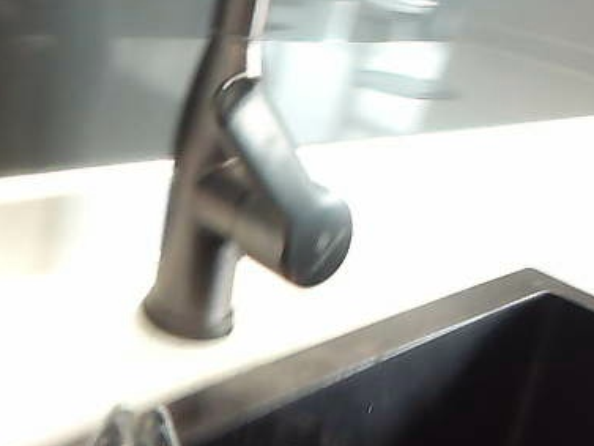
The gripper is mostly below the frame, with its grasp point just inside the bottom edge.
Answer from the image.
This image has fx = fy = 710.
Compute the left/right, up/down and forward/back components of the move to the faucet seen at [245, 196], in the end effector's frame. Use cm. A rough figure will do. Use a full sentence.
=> The gripper should go 2 cm to the right, 8 cm down and 18 cm forward.
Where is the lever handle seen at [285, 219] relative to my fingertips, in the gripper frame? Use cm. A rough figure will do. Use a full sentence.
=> The gripper should go 4 cm to the right, 8 cm down and 17 cm forward.
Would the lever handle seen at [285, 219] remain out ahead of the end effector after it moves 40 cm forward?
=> no
